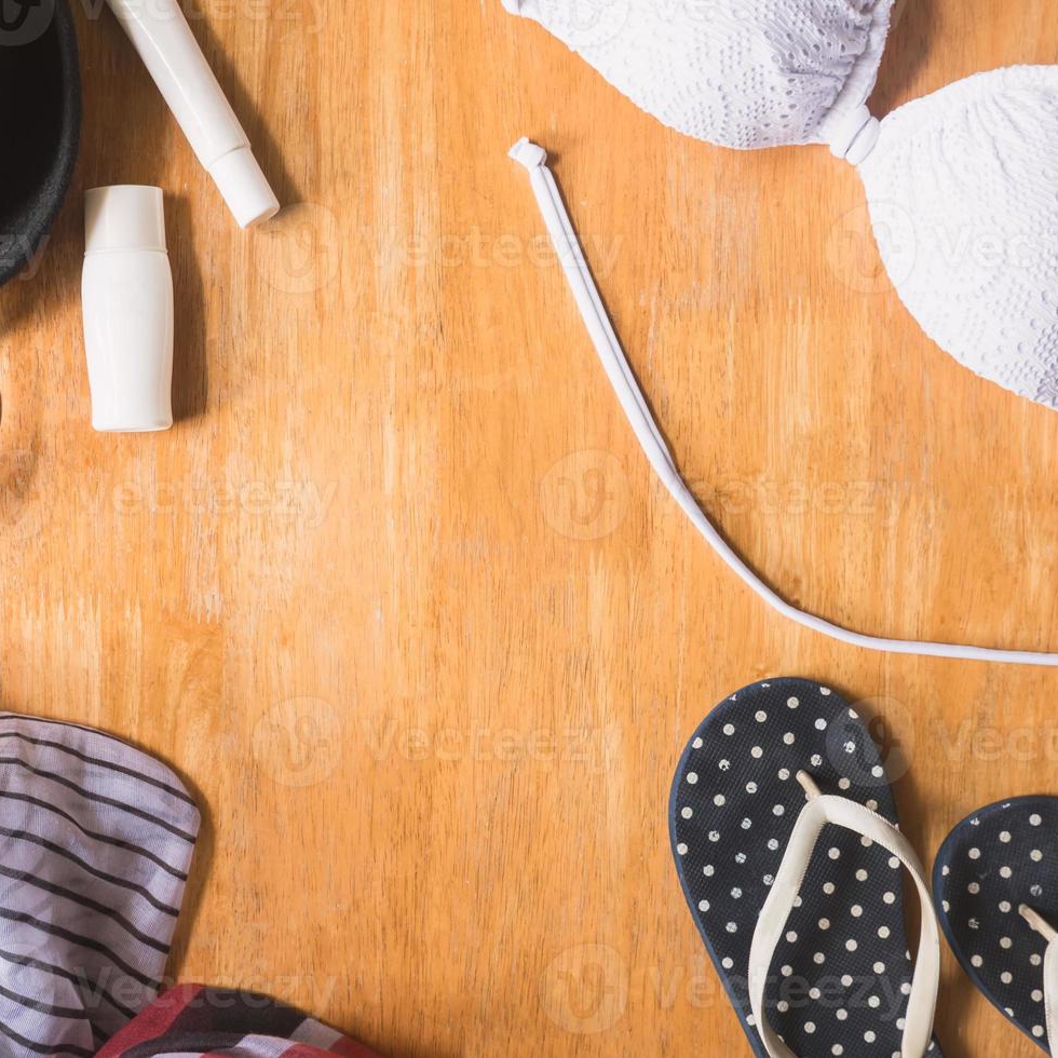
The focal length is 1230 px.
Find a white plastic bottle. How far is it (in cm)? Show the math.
Position in the image: (127, 311)
Edges: (124, 185), (134, 432)
Size in pixels = √((134 − 124)² + (432 − 185)²) = 247 px
Physical size ≈ 10.1 cm
Distance = focal length × physical size ÷ size in pixels = 1230 × 10.1 ÷ 247 = 50.3 cm
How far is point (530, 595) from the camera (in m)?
0.522
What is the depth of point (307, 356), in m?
0.524
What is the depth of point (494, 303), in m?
0.522
